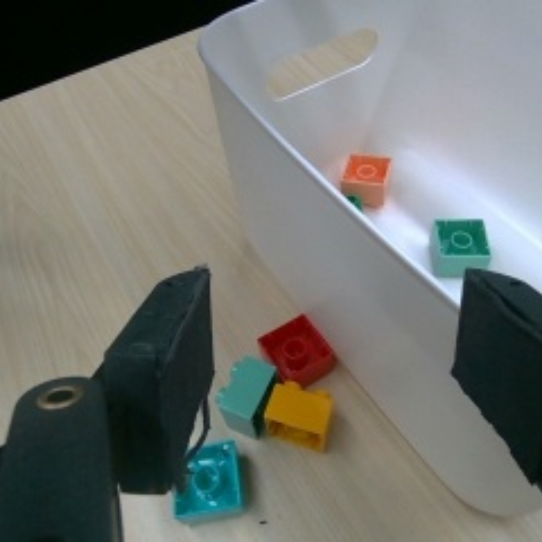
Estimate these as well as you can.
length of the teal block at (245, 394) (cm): 4
